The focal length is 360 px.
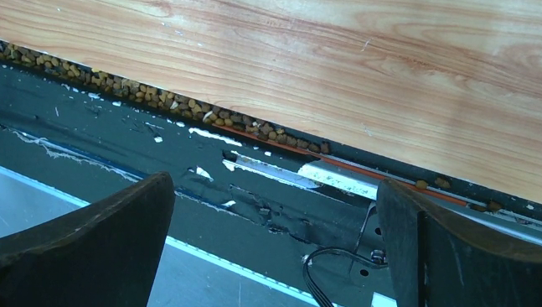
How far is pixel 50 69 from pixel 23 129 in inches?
2.71

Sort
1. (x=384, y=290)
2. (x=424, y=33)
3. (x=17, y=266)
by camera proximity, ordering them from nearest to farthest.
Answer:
(x=17, y=266), (x=424, y=33), (x=384, y=290)

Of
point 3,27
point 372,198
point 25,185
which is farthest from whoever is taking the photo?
point 25,185

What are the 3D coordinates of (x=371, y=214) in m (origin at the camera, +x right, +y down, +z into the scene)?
(0.068, 0.041, 0.240)

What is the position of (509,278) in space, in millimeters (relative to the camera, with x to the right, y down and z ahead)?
(39, 20, 57)

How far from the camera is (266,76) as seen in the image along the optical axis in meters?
0.222

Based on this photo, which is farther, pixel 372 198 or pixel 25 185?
pixel 25 185

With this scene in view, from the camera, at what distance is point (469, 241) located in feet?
0.249

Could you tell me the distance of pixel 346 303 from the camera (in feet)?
0.932

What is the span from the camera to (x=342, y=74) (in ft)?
0.666

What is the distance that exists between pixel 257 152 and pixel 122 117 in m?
0.117

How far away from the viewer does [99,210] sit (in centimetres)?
10.4

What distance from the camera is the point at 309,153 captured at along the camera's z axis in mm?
254

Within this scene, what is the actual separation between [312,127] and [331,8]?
0.072 meters

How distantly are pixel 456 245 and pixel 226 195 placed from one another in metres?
0.220

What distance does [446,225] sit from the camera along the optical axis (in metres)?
0.088

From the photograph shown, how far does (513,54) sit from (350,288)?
195 millimetres

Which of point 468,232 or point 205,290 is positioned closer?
point 468,232

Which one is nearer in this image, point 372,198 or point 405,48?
point 405,48

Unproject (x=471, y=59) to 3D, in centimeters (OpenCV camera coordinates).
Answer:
(10.1, -4.8, 17.4)

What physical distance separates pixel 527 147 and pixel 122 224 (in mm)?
195

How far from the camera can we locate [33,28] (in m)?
0.281

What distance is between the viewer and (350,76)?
202 millimetres
